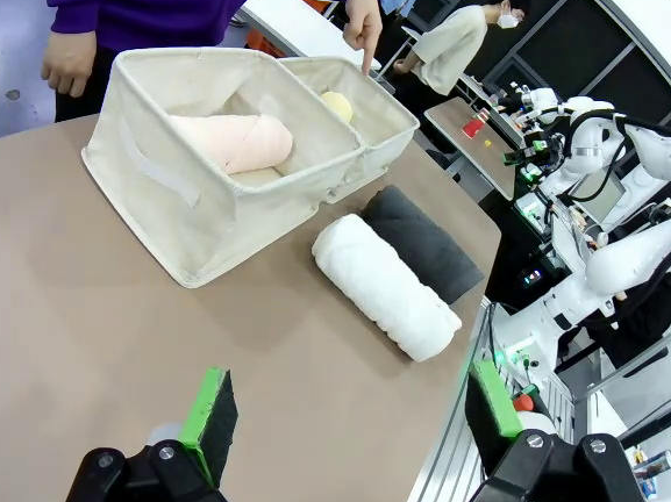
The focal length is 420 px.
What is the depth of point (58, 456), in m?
0.237
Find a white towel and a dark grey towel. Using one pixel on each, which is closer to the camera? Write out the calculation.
White towel: pixel (359, 263), depth ≈ 50.5 cm
Dark grey towel: pixel (429, 251), depth ≈ 64.0 cm
Depths: 50.5 < 64.0
Answer: white towel
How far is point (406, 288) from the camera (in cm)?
50.8
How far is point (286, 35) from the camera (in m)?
1.149
